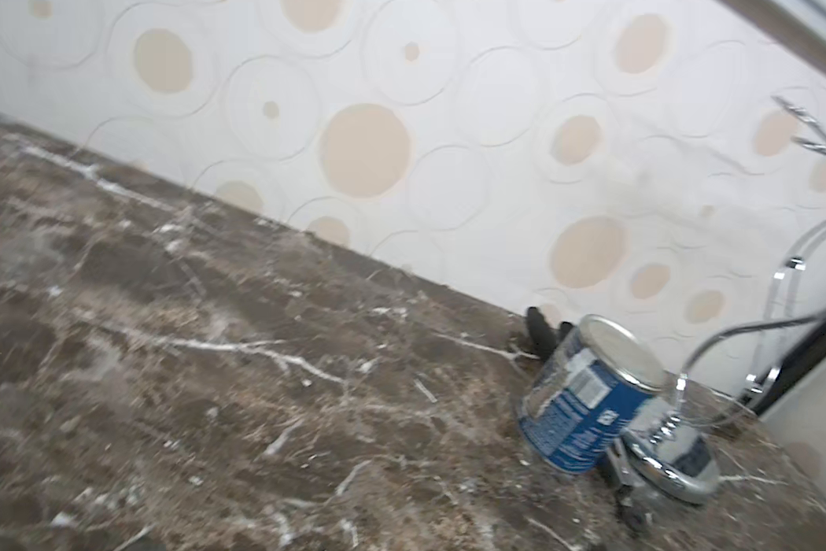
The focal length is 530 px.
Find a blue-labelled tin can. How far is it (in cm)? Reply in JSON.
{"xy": [602, 376], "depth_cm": 43.9}
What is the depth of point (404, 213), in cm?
65.0
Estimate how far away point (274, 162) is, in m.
0.594
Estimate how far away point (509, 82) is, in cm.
58.1
